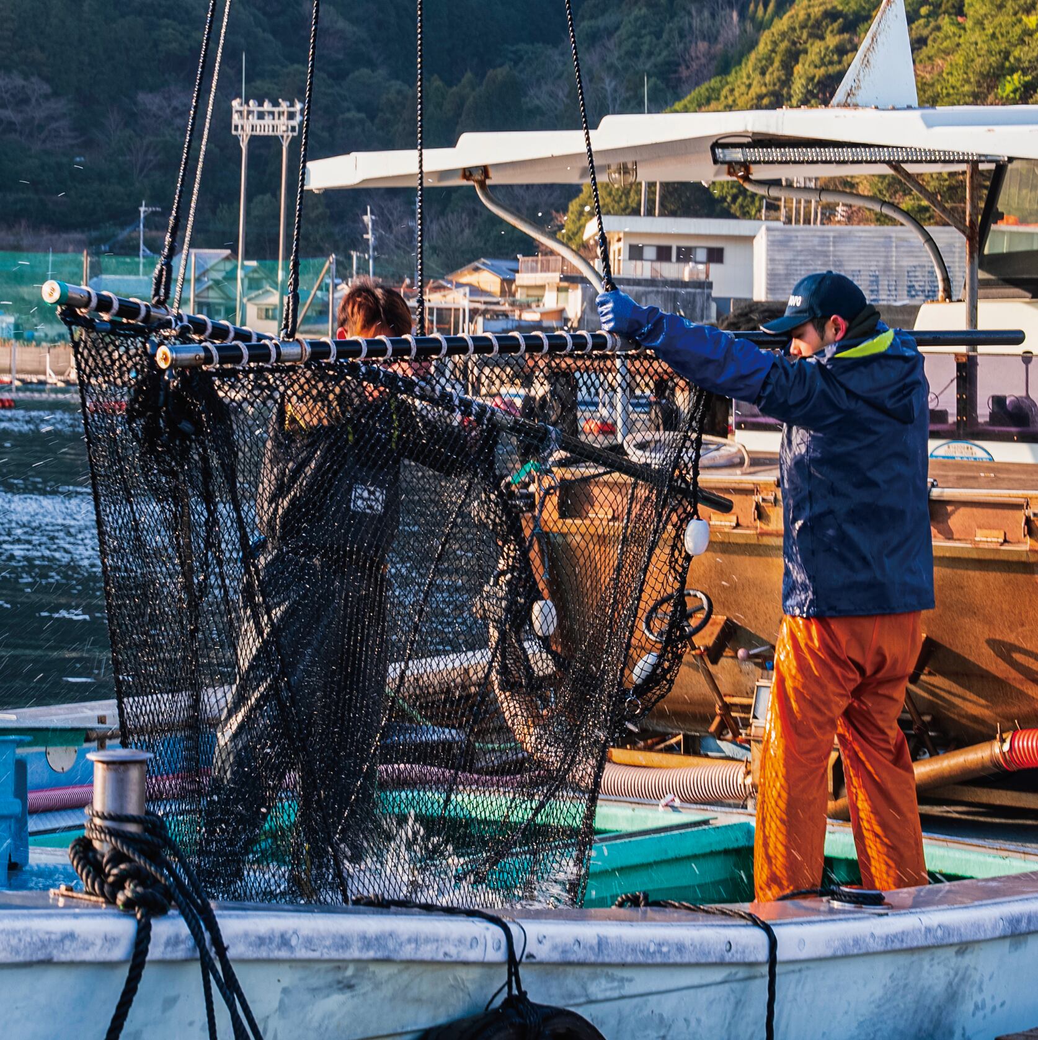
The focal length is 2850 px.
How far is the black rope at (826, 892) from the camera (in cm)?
749.0
